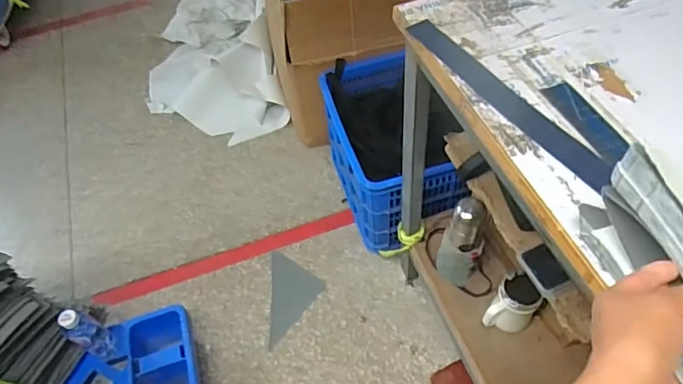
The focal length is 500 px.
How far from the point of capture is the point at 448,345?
116.1 centimetres

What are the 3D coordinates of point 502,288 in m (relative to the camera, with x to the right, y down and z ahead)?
(0.296, 0.178, 0.926)

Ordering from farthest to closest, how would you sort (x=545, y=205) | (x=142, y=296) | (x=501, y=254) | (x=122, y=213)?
(x=122, y=213), (x=142, y=296), (x=501, y=254), (x=545, y=205)

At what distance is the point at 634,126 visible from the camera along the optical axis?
0.561 meters

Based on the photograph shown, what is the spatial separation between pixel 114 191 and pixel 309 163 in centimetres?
59.2

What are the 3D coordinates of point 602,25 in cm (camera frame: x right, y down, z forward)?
(34.9, -22.3, 67.5)

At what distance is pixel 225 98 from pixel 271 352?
0.826 m

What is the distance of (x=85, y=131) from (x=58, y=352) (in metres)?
0.875

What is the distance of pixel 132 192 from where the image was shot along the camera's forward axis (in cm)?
149.5

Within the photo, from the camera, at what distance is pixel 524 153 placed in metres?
0.556

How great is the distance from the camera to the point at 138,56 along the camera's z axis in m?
1.873

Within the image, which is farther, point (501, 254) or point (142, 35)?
point (142, 35)

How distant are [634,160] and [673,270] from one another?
8.8cm

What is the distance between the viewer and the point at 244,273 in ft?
4.323

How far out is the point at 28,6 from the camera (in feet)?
6.500

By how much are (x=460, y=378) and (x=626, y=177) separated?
2.706ft

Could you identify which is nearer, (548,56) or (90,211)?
(548,56)

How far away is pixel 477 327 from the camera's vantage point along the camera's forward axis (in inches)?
39.56

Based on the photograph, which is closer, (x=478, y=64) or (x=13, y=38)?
(x=478, y=64)

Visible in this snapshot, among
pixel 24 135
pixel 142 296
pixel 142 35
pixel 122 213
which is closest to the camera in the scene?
pixel 142 296

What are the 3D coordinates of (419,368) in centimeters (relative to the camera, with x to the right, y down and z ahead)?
(17.8, 40.2, 114.6)

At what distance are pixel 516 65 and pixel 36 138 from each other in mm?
1562

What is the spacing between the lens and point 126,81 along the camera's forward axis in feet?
5.913
